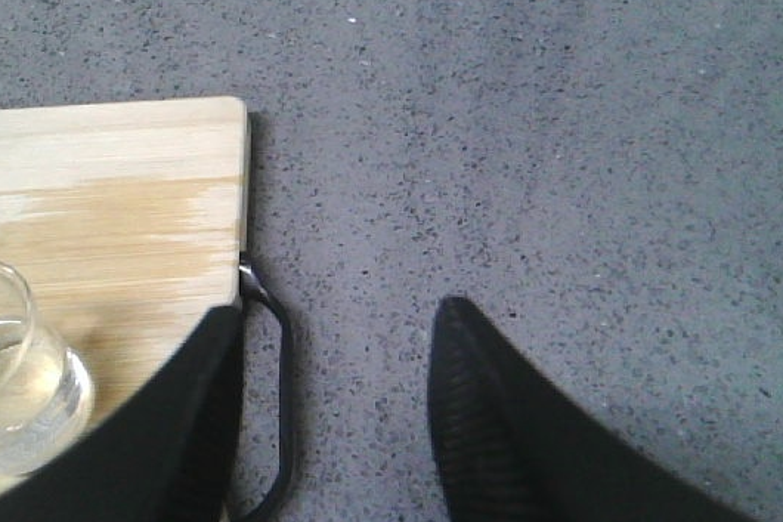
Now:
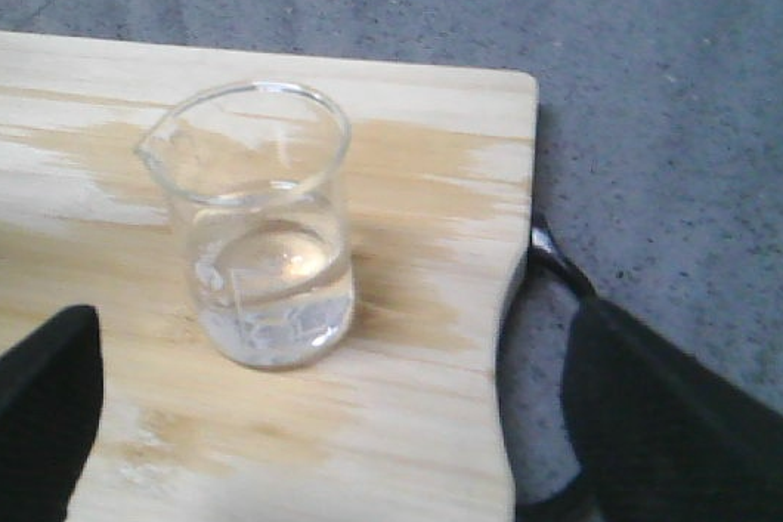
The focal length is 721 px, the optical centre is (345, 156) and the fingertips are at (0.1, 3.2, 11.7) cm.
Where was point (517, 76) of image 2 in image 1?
[229, 101]
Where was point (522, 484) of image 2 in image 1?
[242, 493]
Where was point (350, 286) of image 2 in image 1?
[89, 377]
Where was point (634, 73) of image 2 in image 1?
[336, 61]
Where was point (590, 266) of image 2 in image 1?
[295, 282]
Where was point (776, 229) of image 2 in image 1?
[434, 213]
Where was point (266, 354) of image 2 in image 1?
[35, 459]
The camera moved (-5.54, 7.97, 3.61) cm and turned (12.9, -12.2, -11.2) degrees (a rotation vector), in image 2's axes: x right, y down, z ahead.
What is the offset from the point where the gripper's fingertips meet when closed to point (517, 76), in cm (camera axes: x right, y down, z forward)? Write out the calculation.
Match in image 1: (229, 101)
Lens distortion: small
Corrected for the turn = (229, 101) rotated by (-12.9, 12.2, 11.2) degrees = (380, 257)
Shift in y = 257 − 76 = 181 px
Pixels from centre = 257 − 156 = 101 px
Depth = (focal length × move down − pixels from centre × move ahead) / shift = (721 × 7.97 − 101 × 3.61) / 181 = (5746.37 − 364.61) / 181 = 5381.76 / 181 = 29.7 cm
Right of the camera = (x − centre x) × depth / focal length = (517 − 345) × 29.7 / 721 = 7.1 cm
Down from the camera = (y − centre y) × depth / focal length = (76 − 156) × 29.7 / 721 = -3.3 cm
Offset = (right, down, depth) − fingertips = (7.1, -3.3, 29.7) − (0.1, 3.2, 11.7) = (7.0, -6.5, 18.0) cm
If I closed now, would that point be between the fingertips? no
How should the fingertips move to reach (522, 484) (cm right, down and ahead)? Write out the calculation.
Match in image 1: (242, 493)
Lens distortion: small
Corrected for the turn = (242, 493) rotated by (-12.9, 12.2, 11.2) degrees = (304, 692)
Shift in x = 304 − 522 = -218 px
Pixels from centre = 304 − 345 = -41 px
Depth = (focal length × move right − pixels from centre × move ahead) / shift = (721 × (-5.54) − (-41) × 3.61) / (-218) = (-3994.34 − (-148.01)) / (-218) = -3846.33 / (-218) = 17.6 cm
Right of the camera = (x − centre x) × depth / focal length = (522 − 345) × 17.6 / 721 = 4.3 cm
Down from the camera = (y − centre y) × depth / focal length = (484 − 156) × 17.6 / 721 = 8.0 cm
Offset = (right, down, depth) − fingertips = (4.3, 8.0, 17.6) − (0.1, 3.2, 11.7) = (4.2, 4.8, 5.9) cm
If I closed now, would that point be between the fingertips? no
